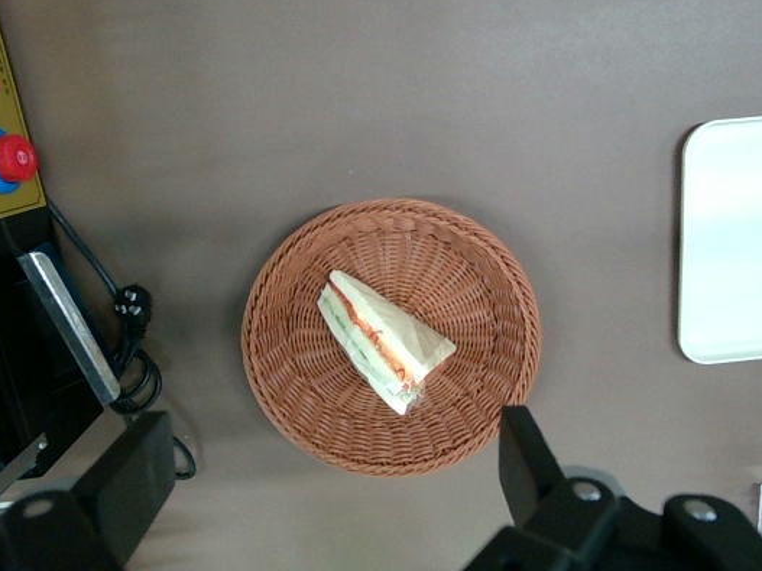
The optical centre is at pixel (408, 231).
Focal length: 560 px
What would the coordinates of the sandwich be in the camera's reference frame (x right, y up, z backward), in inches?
(-0.5, -4.1, -19.5)
